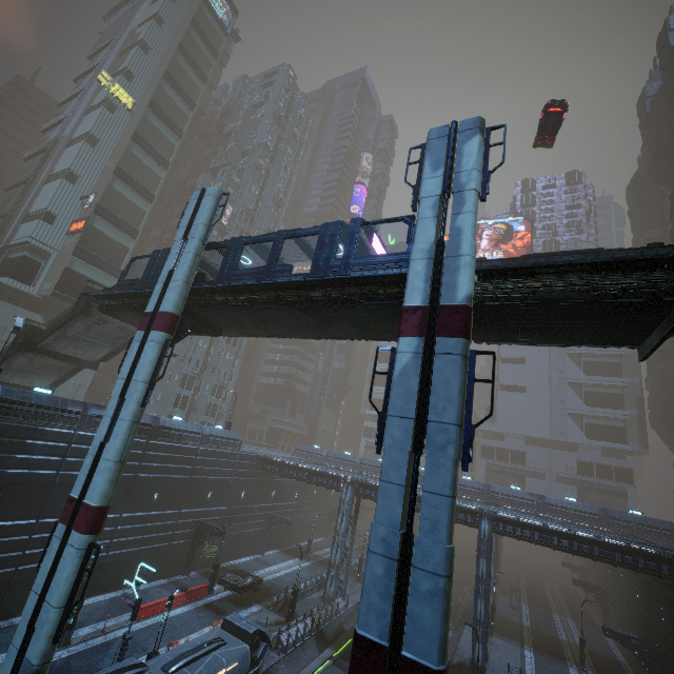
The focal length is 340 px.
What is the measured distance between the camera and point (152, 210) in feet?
165

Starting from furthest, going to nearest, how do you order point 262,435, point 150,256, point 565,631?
1. point 262,435
2. point 565,631
3. point 150,256

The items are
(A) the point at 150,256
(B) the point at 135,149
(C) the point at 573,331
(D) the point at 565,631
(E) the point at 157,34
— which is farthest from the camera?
(E) the point at 157,34

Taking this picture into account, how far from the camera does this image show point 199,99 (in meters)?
53.6

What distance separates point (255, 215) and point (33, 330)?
4539 centimetres

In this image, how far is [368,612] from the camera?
8.45m

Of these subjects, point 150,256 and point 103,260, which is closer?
point 150,256

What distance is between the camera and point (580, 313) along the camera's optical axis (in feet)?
37.1

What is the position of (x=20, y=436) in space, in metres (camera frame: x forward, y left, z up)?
(22.23, 20.88, -6.57)

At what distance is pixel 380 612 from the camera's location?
834cm

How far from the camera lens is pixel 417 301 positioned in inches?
436

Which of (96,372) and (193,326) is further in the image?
(96,372)

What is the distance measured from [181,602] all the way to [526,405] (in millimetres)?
64507

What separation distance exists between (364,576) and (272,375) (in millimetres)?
69358

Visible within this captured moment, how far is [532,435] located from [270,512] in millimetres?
50784

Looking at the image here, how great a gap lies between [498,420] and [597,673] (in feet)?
135

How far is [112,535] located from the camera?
27.5 metres

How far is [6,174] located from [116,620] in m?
99.7

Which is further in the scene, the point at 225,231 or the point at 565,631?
the point at 225,231

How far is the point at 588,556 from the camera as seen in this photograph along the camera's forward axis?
87.4 feet

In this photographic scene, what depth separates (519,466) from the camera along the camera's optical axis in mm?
63969

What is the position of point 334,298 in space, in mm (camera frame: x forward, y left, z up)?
(14648, 114, 1671)

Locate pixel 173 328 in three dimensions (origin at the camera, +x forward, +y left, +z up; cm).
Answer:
(1706, 829, 45)
